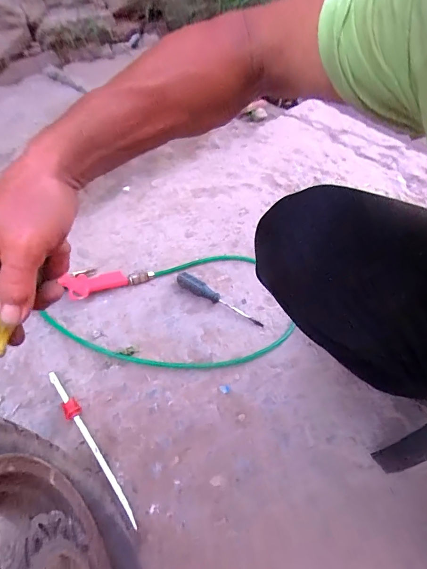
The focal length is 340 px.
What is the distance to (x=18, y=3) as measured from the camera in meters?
1.388

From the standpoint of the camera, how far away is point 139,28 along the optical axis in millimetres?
1520

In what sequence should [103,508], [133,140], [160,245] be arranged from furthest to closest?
1. [160,245]
2. [103,508]
3. [133,140]

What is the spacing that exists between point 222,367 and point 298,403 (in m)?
0.142

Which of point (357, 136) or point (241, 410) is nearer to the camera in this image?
point (241, 410)

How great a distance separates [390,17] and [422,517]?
1.972ft

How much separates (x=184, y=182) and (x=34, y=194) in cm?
70.9

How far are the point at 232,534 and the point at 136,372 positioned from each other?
276mm

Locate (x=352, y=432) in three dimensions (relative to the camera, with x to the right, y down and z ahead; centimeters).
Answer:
(22.2, 23.6, 55.0)

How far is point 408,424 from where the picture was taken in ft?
1.829

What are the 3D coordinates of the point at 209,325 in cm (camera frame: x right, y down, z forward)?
(-0.8, 7.9, 66.0)

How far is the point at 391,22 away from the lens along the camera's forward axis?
0.225 m

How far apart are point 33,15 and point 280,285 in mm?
1751

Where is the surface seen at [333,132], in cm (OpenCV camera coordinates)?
(39.2, -49.8, 112.4)

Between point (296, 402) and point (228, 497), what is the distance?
0.594ft

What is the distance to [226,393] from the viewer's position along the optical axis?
0.581m

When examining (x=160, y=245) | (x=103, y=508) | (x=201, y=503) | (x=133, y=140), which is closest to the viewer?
(x=133, y=140)

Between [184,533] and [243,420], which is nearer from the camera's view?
[184,533]

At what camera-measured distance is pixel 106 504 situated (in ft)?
1.436

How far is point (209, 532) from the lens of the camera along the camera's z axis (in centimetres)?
46.9

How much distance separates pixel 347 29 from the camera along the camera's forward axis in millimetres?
241

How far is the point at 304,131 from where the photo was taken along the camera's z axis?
1.139 m

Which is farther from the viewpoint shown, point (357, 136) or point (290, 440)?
point (357, 136)
